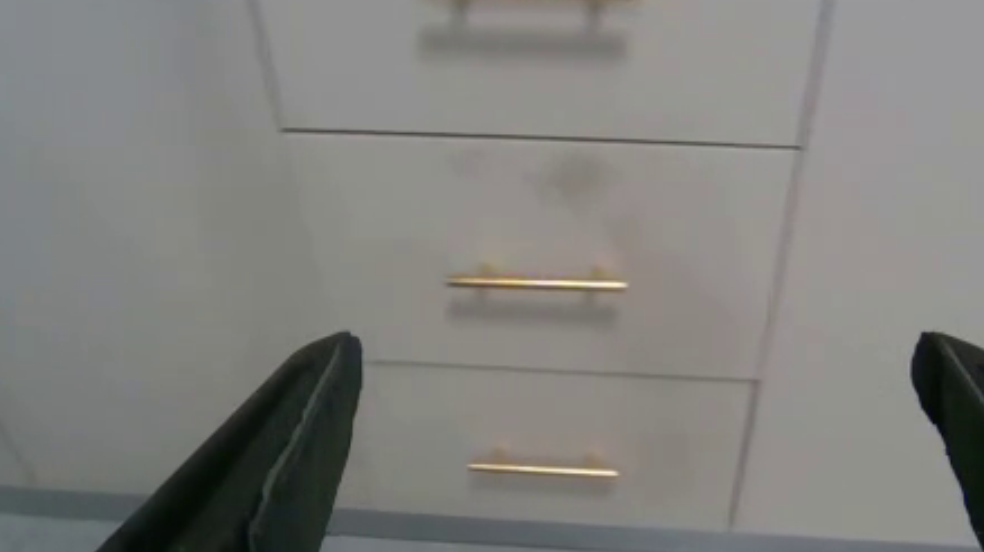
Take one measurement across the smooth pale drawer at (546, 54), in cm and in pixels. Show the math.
Real span ≈ 39.7 cm
Edge pixels: (270, 54), (809, 54)
Apparent span = 809 - 270 = 539 px
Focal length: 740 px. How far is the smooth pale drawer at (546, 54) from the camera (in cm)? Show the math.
Distance from the camera = focal length · real span / apparent span = 740 · 39.7 / 539 = 54.5 cm
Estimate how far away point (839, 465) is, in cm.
76.8
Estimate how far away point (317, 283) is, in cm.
66.9
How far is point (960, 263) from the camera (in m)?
0.62
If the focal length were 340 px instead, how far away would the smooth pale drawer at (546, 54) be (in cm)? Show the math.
Distance from the camera = focal length · real span / apparent span = 340 · 39.7 / 539 = 25.0 cm
